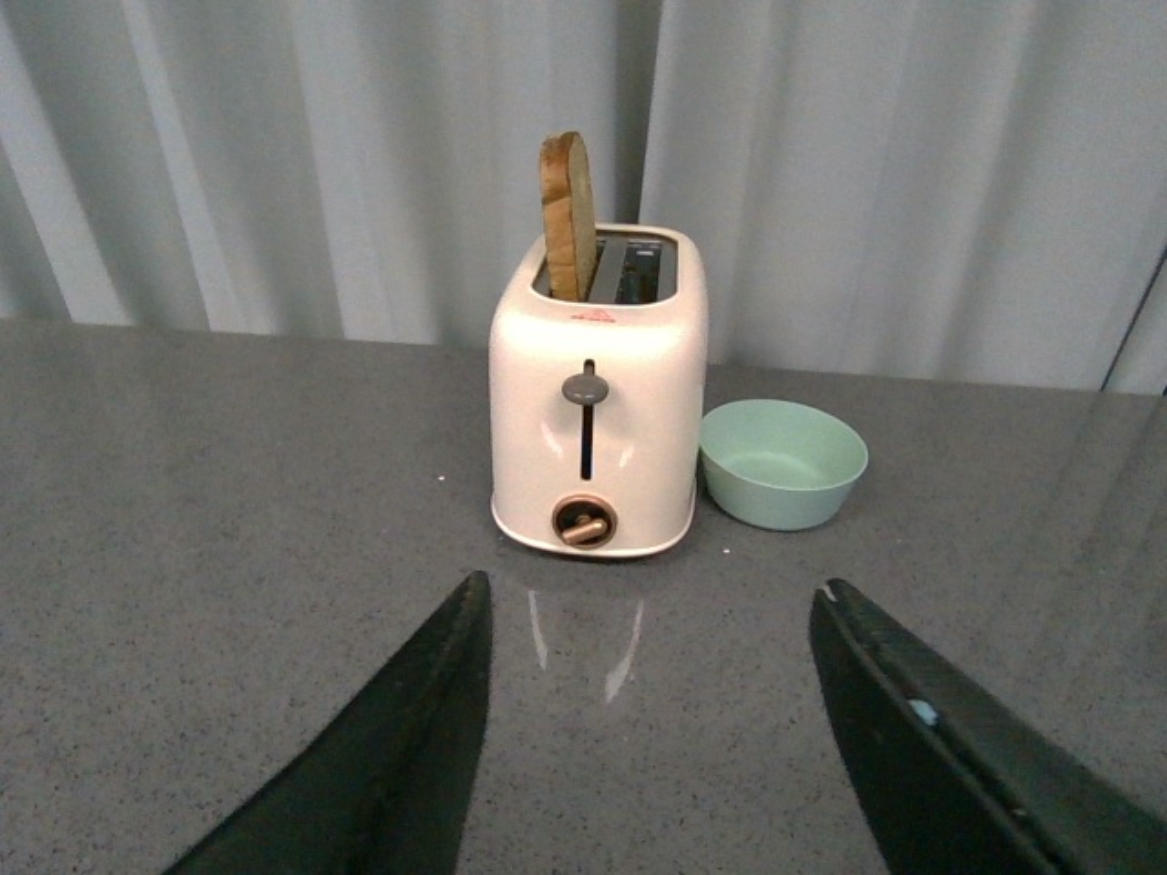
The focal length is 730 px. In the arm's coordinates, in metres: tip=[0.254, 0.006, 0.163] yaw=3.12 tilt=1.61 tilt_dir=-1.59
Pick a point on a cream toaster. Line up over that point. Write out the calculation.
Cream toaster: pixel (597, 429)
Going straight down, the gripper lands: below the image
Error right in the image ≈ 0.004 m
Error up in the image ≈ 0.280 m
Image right, in the arm's axes = (cos(yaw), sin(yaw)) = (cos(3.12), sin(3.12)) = (-1.000, 0.022)
Image up, in the arm's axes = (-sin(yaw), cos(yaw)) = (-0.022, -1.000)
Move = error right × image right + error up × image up = 0.004 × (-1.000, 0.022) + 0.280 × (-0.022, -1.000) = (-0.010, -0.280) m
Target = tip + move = (0.254, 0.006) + (-0.010, -0.280) = (0.244, -0.274) m
Length of the move = √((-0.010)² + (-0.280)²) = 0.280 m
Lined up before moving (within 0.02 m)? 0.280 ≥ 0.02, so no
